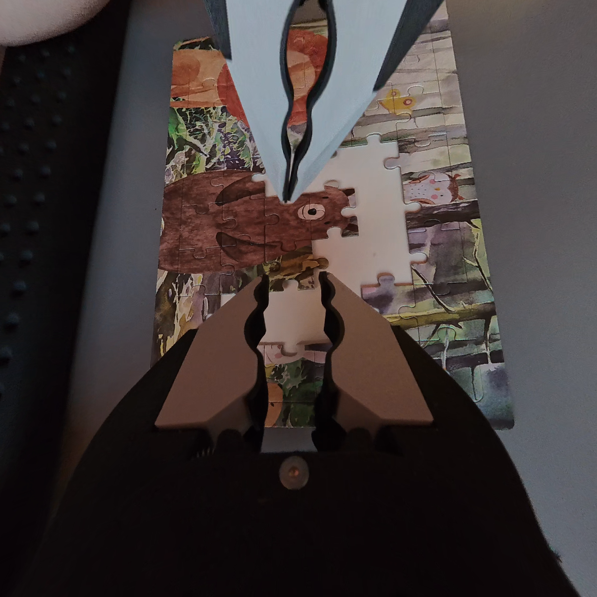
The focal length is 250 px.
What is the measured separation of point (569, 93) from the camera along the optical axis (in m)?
0.163

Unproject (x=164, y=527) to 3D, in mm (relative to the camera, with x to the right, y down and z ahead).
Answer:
(-23, 40, 43)

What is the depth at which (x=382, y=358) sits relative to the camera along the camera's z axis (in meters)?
0.081

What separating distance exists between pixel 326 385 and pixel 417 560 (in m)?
0.041

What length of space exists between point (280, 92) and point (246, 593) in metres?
0.140

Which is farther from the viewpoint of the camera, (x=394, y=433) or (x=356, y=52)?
(x=356, y=52)

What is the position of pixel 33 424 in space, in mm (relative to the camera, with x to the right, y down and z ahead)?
(-165, 78, 156)

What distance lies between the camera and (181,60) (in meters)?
0.209

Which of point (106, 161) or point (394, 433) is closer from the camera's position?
point (394, 433)

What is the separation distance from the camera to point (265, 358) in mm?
159

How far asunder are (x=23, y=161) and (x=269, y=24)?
218 millimetres

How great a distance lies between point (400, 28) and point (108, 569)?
0.156 m

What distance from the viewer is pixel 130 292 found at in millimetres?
179

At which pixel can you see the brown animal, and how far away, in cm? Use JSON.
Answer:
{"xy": [245, 226], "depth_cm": 17.6}

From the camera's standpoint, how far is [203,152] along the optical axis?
0.191 m

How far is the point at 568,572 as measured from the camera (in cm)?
12.2

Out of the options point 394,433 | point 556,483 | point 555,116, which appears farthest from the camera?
point 555,116

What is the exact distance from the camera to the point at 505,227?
0.506 ft
